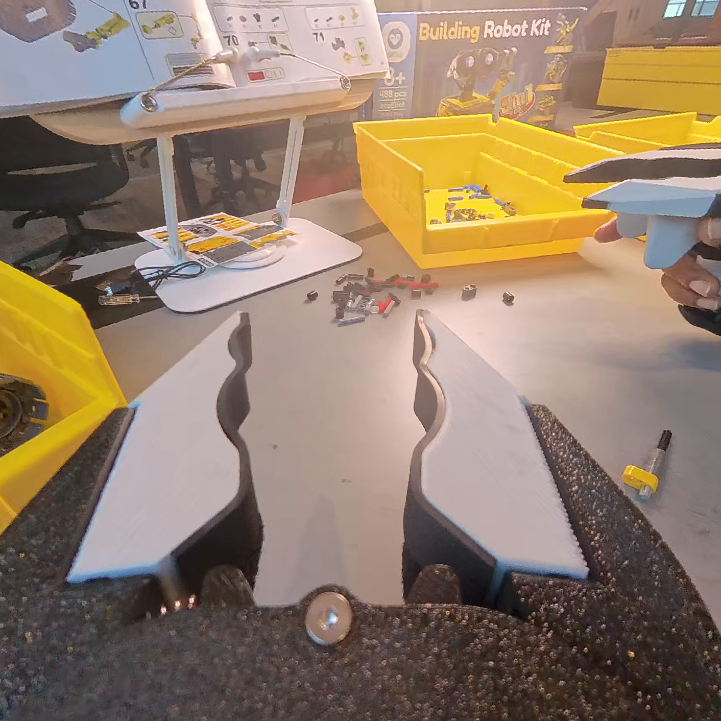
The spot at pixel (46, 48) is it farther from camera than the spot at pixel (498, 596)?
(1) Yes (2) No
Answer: (1)
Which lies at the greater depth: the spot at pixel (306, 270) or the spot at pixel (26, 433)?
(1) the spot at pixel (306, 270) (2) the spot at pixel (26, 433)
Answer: (1)
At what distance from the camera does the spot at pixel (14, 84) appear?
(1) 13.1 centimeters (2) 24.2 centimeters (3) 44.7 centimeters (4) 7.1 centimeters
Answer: (2)
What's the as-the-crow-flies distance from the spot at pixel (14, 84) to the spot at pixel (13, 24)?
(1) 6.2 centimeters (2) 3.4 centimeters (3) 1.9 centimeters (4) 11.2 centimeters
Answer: (2)
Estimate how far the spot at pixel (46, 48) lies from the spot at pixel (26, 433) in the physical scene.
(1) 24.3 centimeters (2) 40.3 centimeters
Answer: (1)
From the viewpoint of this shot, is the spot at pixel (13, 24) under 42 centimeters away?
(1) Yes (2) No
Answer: (1)
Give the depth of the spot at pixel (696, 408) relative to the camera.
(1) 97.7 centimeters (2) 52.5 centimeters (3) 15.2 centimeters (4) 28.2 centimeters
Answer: (4)
